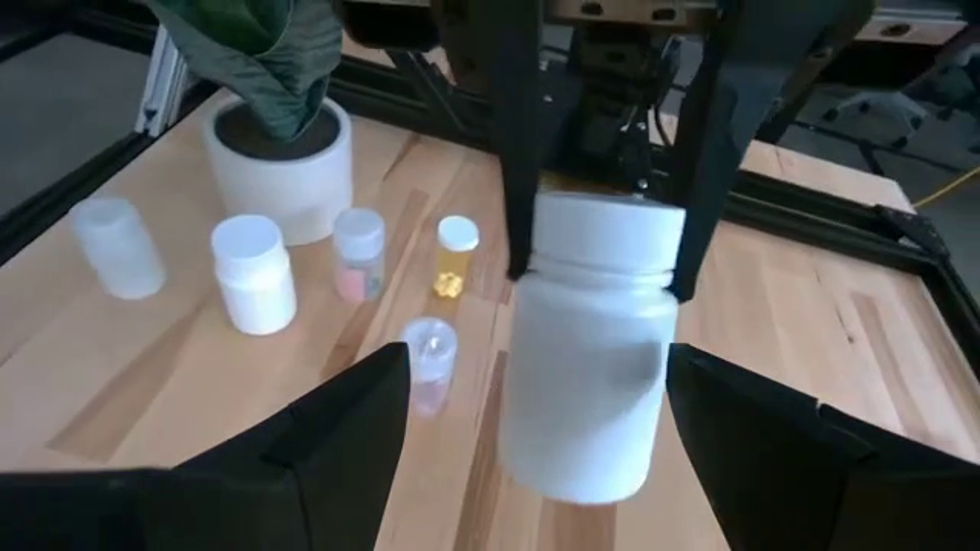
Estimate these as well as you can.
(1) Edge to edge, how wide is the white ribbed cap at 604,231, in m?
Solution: 0.016
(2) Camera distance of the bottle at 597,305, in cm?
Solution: 11.1
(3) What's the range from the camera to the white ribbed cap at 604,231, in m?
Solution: 0.109
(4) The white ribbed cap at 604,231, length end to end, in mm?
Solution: 33
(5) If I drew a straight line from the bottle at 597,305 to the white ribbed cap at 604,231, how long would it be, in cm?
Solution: 1.6
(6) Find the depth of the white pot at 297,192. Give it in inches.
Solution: 12.9
